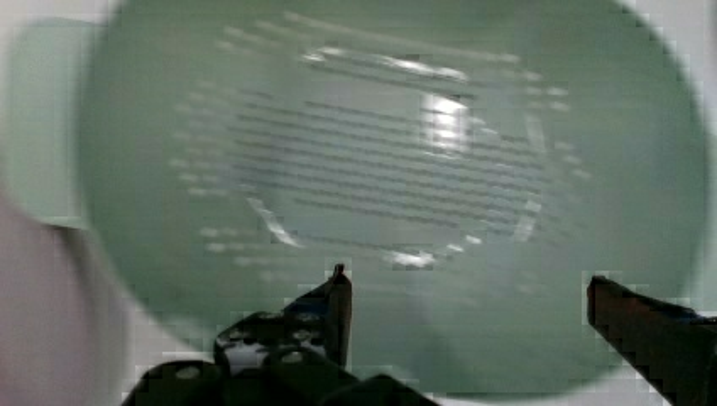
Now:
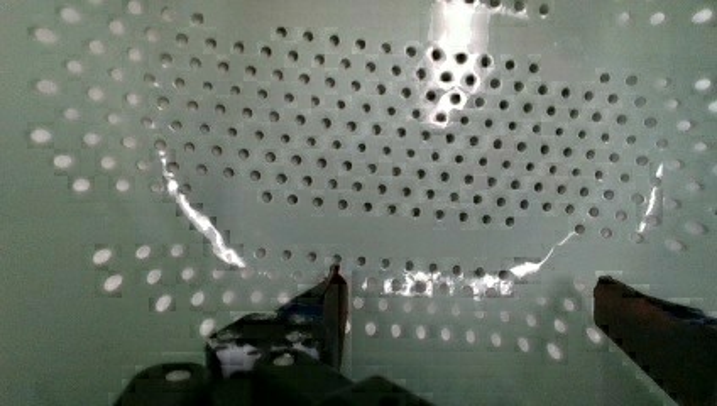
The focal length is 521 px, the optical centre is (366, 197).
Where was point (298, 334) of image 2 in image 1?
on the gripper
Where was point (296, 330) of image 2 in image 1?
on the gripper
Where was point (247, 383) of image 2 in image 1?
on the gripper
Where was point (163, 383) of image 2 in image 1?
on the gripper
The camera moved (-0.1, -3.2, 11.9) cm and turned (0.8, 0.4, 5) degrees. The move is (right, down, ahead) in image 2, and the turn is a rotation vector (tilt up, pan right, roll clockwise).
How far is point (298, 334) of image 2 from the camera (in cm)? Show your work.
Same point in image 1: it moves with the camera, so can't triangulate
Estimated depth ≈ 11.6 cm
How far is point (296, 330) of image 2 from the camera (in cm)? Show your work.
Same point in image 1: it moves with the camera, so can't triangulate
Estimated depth ≈ 11.7 cm
